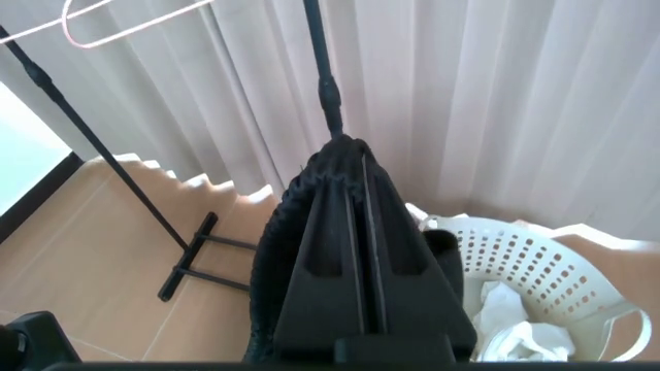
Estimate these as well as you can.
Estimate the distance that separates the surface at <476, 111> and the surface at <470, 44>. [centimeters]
20.0 centimeters

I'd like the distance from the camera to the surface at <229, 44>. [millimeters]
955 millimeters

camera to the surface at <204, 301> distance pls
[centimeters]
124.5 centimeters

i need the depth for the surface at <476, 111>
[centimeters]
91.4 centimeters

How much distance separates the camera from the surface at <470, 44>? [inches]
30.6 inches

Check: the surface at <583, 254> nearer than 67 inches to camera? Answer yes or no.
Yes

